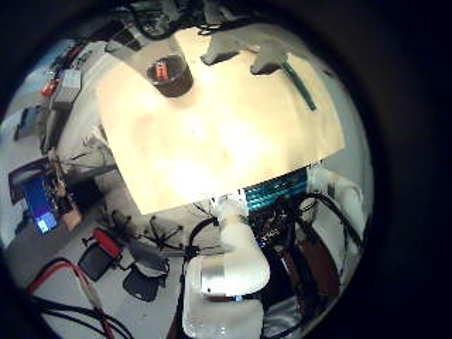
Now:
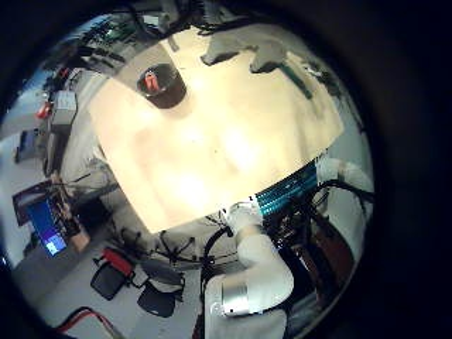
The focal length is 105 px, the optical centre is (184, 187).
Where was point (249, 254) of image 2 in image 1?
[230, 240]
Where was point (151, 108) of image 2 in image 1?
[157, 95]
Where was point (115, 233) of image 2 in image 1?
[105, 215]
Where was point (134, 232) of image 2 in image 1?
[125, 215]
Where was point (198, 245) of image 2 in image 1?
[185, 233]
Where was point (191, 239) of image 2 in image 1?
[179, 227]
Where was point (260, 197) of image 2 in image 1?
[249, 192]
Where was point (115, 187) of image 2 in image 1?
[110, 168]
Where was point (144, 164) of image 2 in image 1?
[143, 147]
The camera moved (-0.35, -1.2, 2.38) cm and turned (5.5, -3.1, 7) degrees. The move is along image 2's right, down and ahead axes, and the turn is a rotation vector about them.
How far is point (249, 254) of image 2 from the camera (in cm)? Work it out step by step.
Same point in image 1: (230, 240)
Lens distortion: too large to triangulate
Depth by eye ≈ 17.9 cm
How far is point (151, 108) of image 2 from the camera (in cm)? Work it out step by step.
Same point in image 1: (157, 95)
Lens distortion: too large to triangulate
Depth by eye ≈ 29.0 cm
